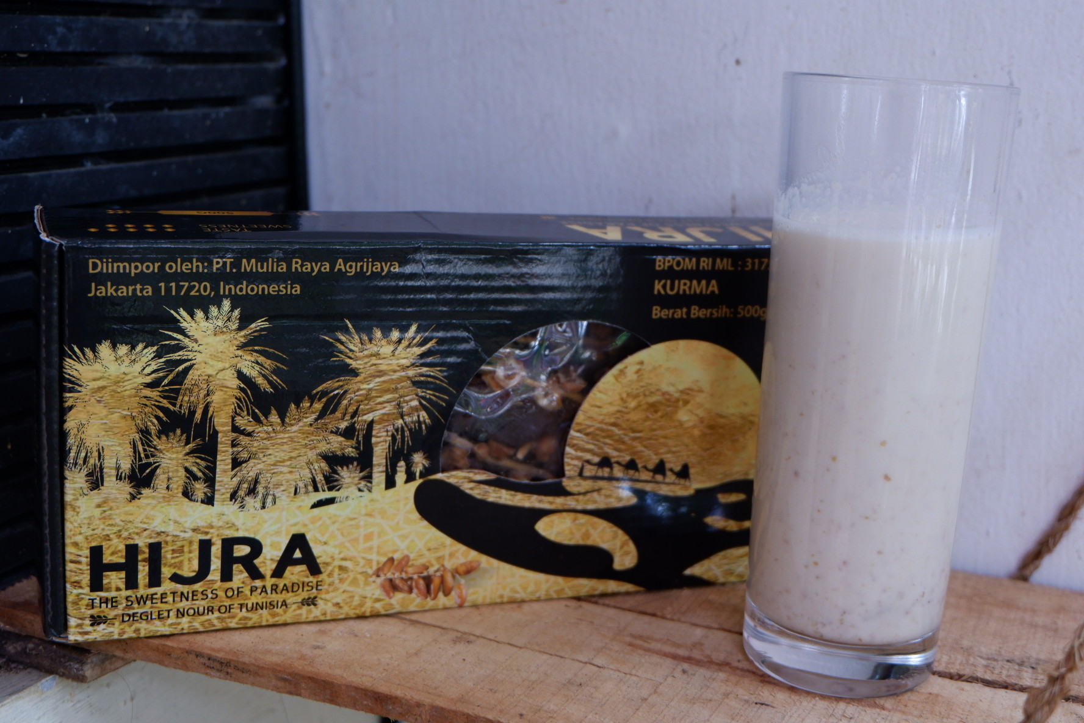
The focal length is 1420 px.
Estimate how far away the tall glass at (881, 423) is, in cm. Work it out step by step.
Edge pixels: (904, 81), (845, 698)
Actual size: about 16.1 cm
Size in the image = sqrt((904 - 845)^2 + (698 - 81)^2) = 620 px
Depth = focal length * actual size / size in the image = 1420 * 16.1 / 620 = 36.9 cm
